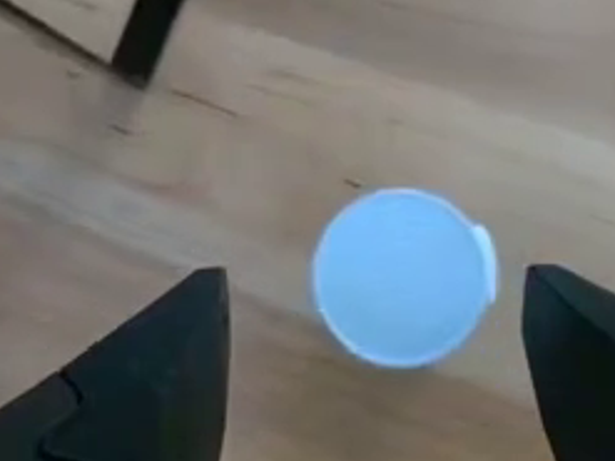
Would a ruler show the upright blue-capped vial as wider than 5.8 centimetres?
Answer: No.
